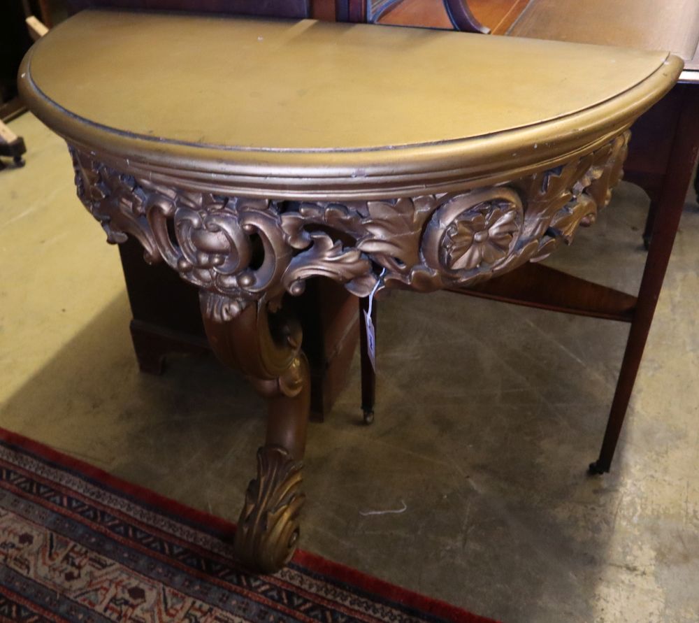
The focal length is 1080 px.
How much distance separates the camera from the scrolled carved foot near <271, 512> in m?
approx. 2.16m
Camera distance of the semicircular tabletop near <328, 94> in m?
approx. 1.65m
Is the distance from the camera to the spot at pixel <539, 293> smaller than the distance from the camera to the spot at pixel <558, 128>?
no
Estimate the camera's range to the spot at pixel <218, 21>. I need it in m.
approx. 2.01m
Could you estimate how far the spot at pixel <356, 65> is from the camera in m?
approx. 1.76m
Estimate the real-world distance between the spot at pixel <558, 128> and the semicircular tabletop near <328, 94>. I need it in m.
approx. 0.36m
